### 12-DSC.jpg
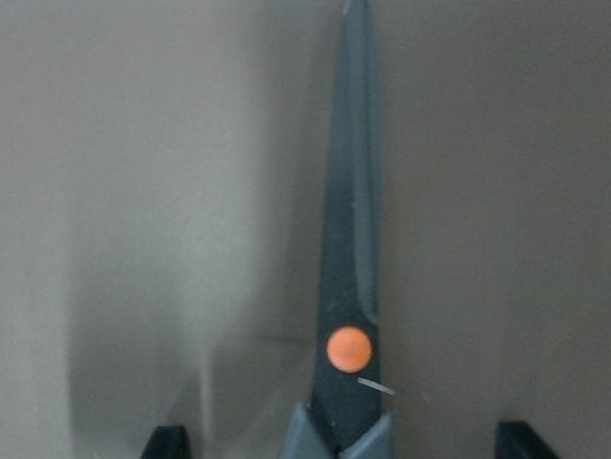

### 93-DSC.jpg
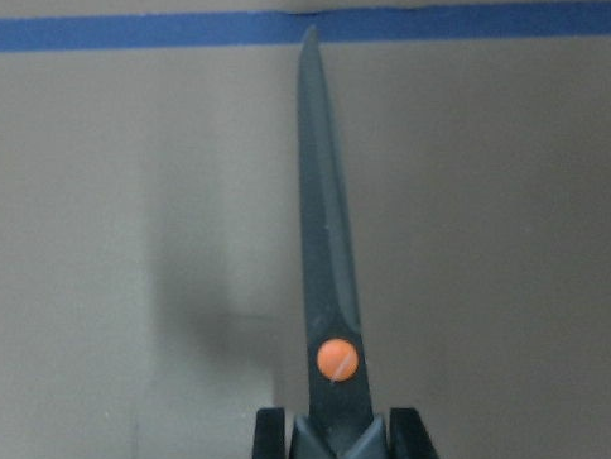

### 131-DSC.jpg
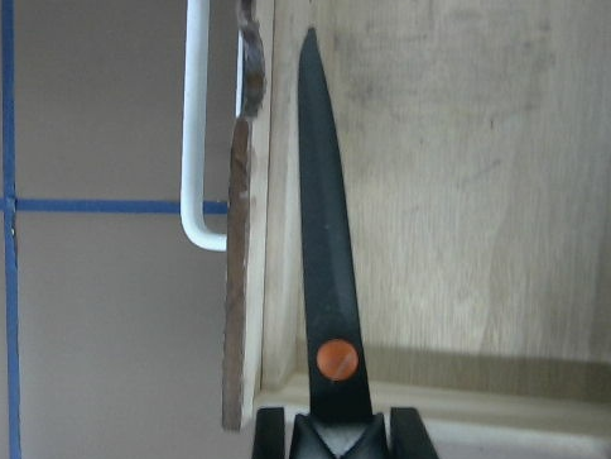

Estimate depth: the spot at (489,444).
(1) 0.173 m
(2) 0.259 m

2

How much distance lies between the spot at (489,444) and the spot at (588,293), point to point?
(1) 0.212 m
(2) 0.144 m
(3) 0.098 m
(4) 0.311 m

3

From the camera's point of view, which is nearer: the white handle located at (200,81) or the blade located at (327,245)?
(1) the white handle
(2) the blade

2

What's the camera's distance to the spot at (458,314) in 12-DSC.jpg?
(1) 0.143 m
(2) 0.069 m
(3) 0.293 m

1

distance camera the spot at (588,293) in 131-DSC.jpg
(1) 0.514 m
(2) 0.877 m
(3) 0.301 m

3

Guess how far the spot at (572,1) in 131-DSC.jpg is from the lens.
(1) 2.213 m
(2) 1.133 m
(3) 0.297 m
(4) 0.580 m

3

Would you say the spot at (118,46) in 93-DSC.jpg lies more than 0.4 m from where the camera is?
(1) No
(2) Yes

1

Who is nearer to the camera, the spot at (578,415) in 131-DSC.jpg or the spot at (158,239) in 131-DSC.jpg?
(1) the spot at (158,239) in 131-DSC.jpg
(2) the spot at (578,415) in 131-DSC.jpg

2

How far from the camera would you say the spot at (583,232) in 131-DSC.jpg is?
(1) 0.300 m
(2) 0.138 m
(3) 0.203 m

1

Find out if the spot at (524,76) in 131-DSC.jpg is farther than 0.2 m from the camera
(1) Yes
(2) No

1

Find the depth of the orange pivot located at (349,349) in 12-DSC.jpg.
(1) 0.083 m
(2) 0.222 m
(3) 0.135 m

3

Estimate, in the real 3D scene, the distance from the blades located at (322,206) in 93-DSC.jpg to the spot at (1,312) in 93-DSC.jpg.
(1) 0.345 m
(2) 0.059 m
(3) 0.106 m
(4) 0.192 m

3

